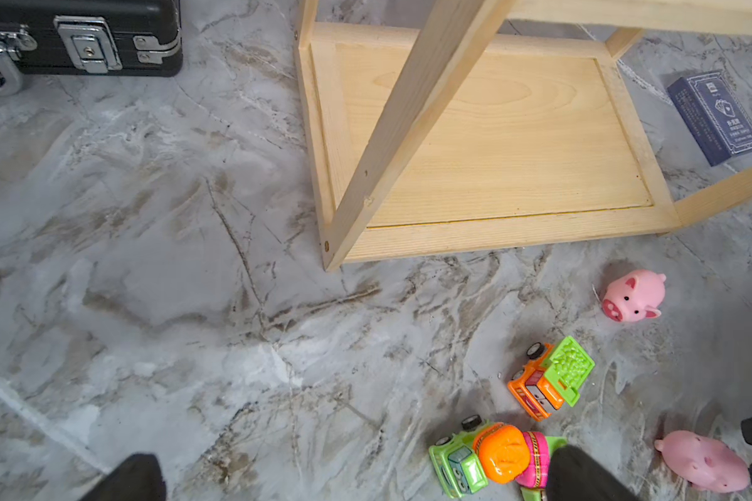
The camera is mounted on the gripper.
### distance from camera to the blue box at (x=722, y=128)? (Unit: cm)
41.0 centimeters

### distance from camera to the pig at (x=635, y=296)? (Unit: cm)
31.1 centimeters

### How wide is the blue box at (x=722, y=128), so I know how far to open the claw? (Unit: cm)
5.7 centimeters

